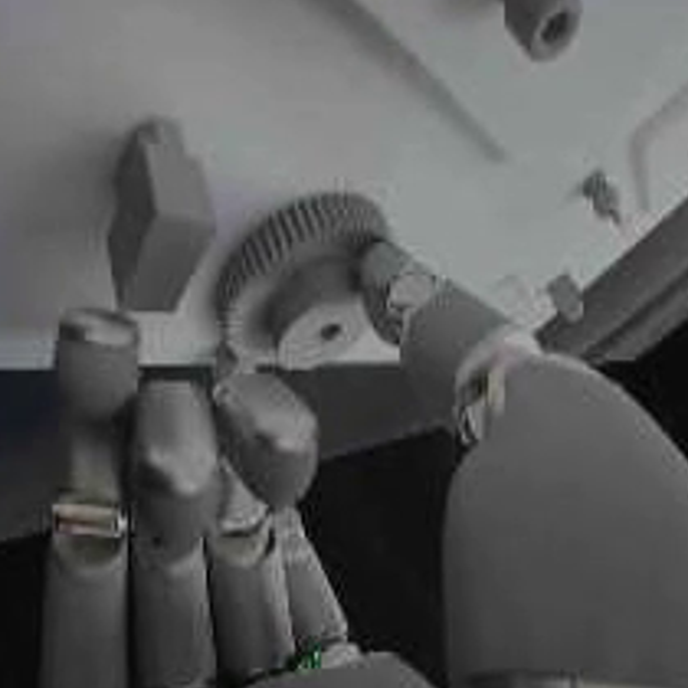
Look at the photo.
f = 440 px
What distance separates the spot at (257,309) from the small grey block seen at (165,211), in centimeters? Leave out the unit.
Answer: 6.0
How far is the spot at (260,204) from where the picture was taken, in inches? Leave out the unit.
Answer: 4.6
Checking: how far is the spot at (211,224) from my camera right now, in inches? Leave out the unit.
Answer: 3.0
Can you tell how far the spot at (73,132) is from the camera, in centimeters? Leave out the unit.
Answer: 7.5
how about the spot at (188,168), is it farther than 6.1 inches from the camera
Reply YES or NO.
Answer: NO
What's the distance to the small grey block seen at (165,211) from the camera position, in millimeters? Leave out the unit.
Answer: 69
